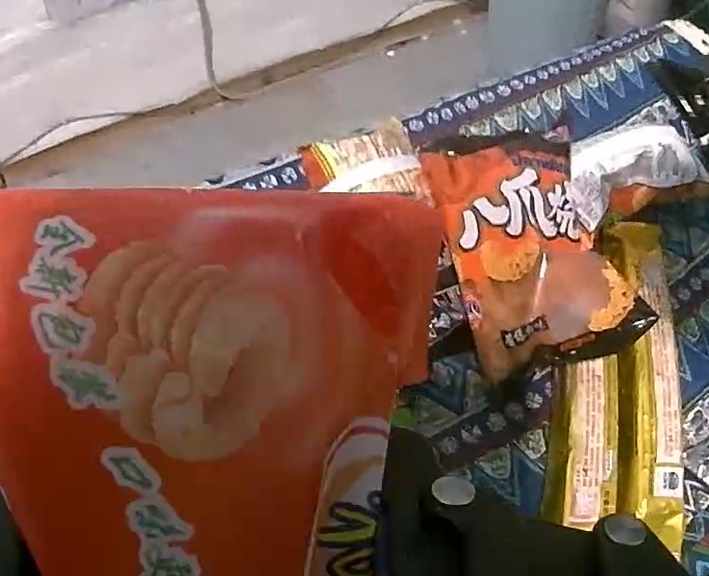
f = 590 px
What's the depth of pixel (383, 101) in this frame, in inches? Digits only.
38.0

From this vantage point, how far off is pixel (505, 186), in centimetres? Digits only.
31.6

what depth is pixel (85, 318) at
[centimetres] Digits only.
6.0

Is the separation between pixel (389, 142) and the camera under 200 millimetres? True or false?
false

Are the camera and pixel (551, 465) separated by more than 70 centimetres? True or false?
false

